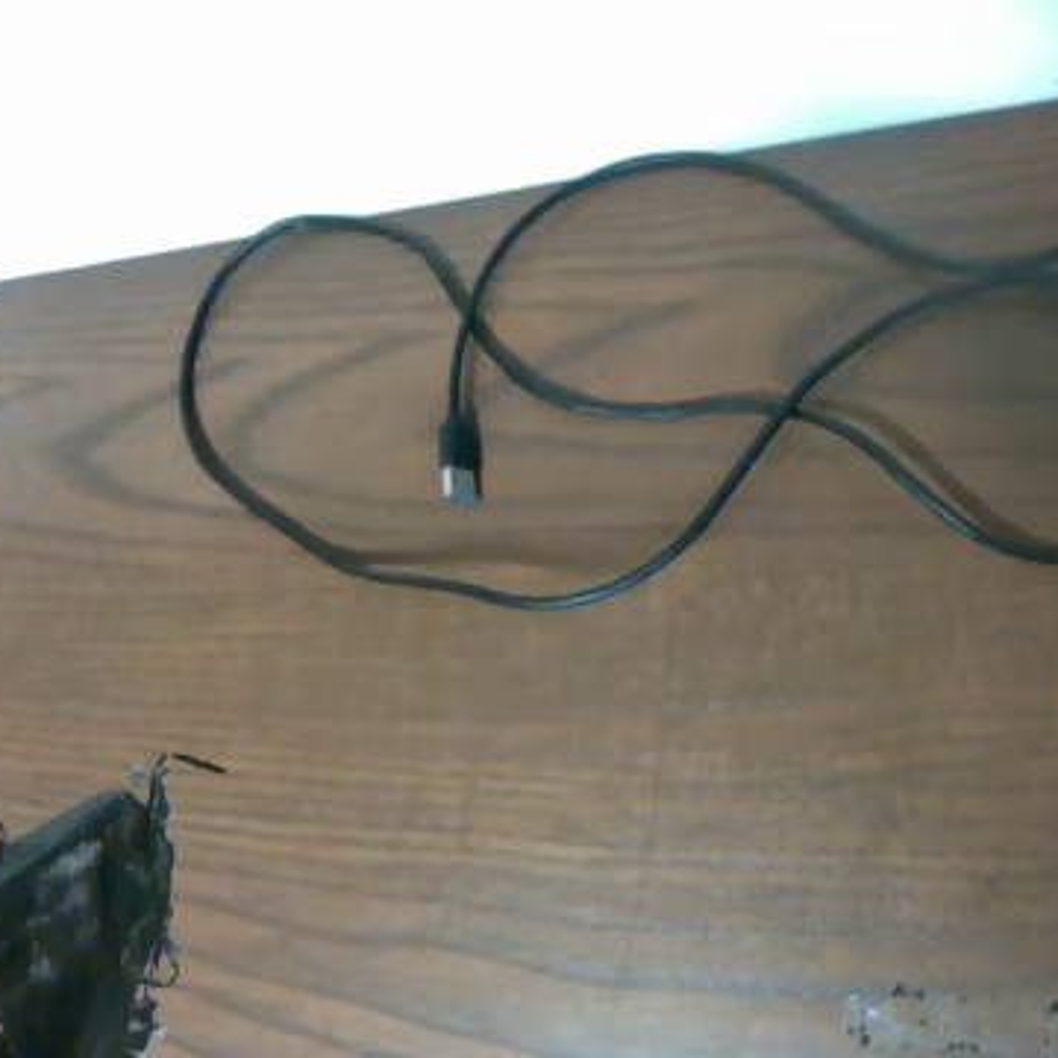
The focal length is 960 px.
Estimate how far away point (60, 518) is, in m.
0.433
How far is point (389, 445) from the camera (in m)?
0.389
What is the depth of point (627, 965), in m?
0.302
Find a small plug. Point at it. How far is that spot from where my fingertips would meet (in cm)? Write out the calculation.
Where the fingertips would meet: at (603, 875), depth ≈ 9.5 cm
Small plug: at (459, 445), depth ≈ 36.8 cm
Forward = object depth − fingertip depth = 36.8 − 9.5 = 27.3 cm
Right of the fingertips ≈ -5.6 cm
Down from the fingertips ≈ -6.5 cm
Distance = √(forward² + right² + down²) = √(27.3² + (-5.6)² + (-6.5)²) = 28.6 cm
